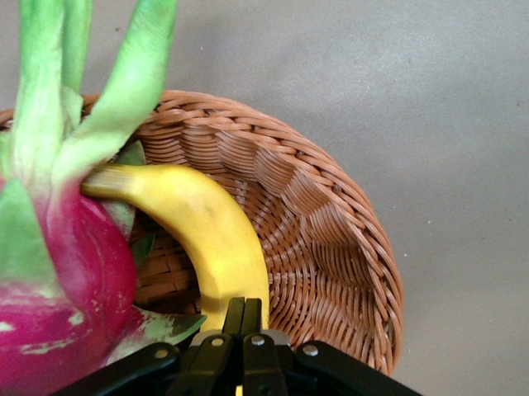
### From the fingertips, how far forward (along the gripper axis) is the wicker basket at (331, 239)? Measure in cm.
2.7 cm.

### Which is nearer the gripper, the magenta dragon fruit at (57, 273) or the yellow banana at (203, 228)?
The yellow banana.

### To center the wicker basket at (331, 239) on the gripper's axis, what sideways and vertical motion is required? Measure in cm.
Right: 4.9 cm, up: 3.3 cm.

